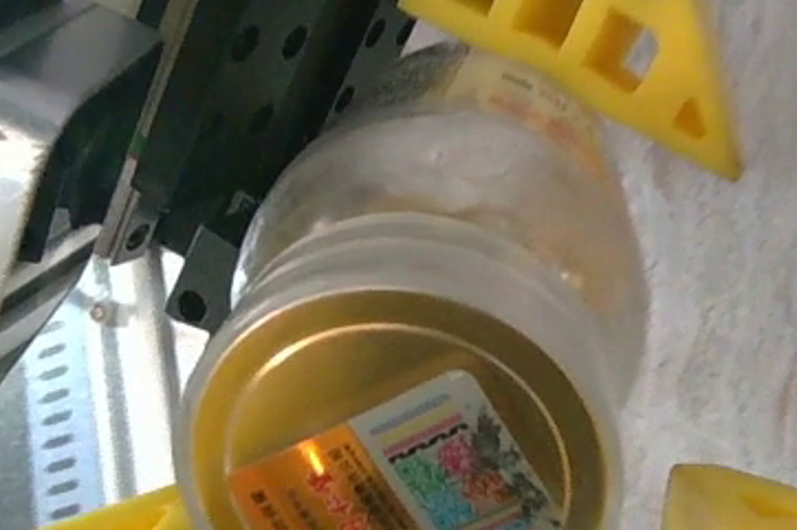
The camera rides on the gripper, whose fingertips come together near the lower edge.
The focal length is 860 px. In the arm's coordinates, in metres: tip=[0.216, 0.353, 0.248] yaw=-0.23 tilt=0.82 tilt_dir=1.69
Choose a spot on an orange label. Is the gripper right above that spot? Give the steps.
Orange label: pixel (318, 504)
Going straight down, the gripper lands at: (455, 513)
Error right in the picture ≈ -0.005 m
Error up in the picture ≈ 0.002 m
Picture right, in the arm's axes = (cos(yaw), sin(yaw)) = (cos(-0.23), sin(-0.23)) = (0.974, -0.228)
Picture up, in the arm's axes = (-sin(yaw), cos(yaw)) = (0.228, 0.974)
Move = error right × picture right + error up × picture up = -0.005 × (0.974, -0.228) + 0.002 × (0.228, 0.974) = (-0.004, 0.003) m
Goal = tip + move = (0.216, 0.353) + (-0.004, 0.003) = (0.212, 0.356) m
Length of the move = √((-0.004)² + 0.003²) = 0.005 m
Lined up (within 0.02 m)? 0.005 < 0.02, so yes
